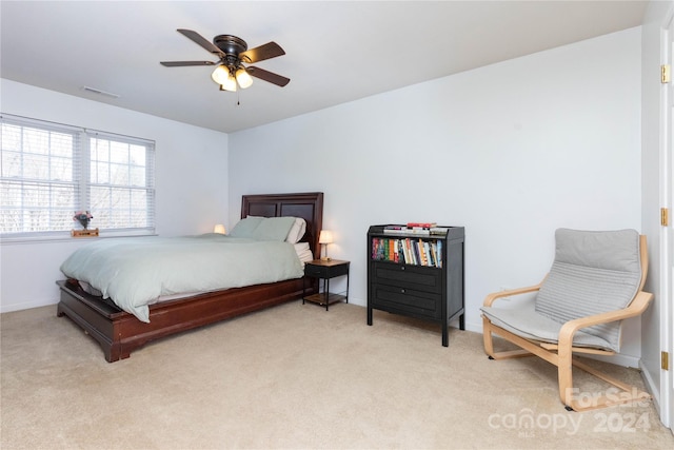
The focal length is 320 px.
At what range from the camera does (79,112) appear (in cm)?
410

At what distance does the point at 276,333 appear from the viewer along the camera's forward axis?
3.04 m

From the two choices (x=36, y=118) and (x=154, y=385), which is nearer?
(x=154, y=385)

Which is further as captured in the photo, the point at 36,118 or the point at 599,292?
the point at 36,118

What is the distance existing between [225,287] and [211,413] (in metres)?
1.51

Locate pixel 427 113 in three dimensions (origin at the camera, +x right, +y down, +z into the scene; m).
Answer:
(0.98, -1.21, 3.47)

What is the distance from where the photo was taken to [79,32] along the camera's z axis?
2580 millimetres

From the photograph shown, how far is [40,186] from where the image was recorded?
12.8ft

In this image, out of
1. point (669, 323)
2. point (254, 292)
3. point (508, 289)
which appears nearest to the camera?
point (669, 323)

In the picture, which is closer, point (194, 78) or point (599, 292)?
point (599, 292)

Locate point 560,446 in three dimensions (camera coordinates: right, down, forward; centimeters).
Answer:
(107, 106, 154)

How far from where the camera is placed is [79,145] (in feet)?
13.7

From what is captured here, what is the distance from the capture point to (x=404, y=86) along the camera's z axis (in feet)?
11.9

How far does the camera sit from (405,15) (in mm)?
2330

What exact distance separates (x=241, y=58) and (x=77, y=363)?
2.62 meters

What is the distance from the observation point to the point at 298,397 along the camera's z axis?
6.42ft

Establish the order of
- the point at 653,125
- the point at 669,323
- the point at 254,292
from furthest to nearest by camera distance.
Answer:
1. the point at 254,292
2. the point at 653,125
3. the point at 669,323

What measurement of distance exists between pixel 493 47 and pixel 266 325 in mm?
3310

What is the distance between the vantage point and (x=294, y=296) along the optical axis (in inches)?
160

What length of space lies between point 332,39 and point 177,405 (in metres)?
2.85

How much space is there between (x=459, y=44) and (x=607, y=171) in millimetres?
1556

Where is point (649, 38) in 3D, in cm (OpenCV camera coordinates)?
(213, -127, 219)

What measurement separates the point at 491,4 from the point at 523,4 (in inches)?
8.8
